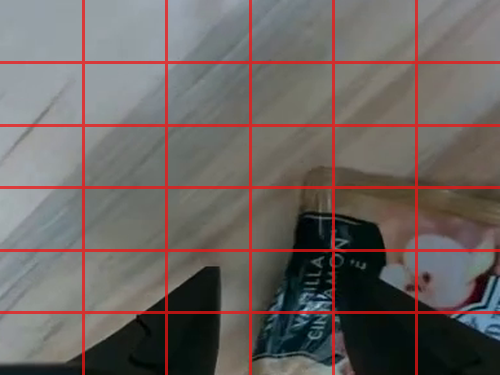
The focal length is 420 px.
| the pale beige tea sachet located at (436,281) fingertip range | 4 centimetres. |
